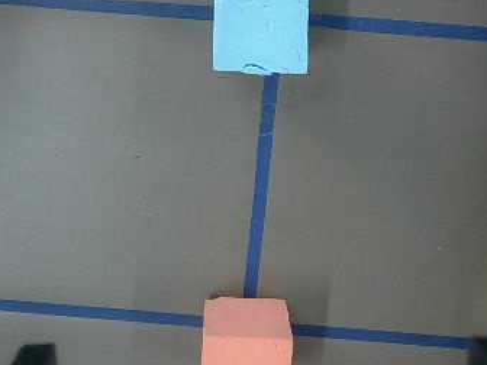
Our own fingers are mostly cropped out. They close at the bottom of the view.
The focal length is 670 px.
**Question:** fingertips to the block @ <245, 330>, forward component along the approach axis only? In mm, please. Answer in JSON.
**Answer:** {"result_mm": 301}

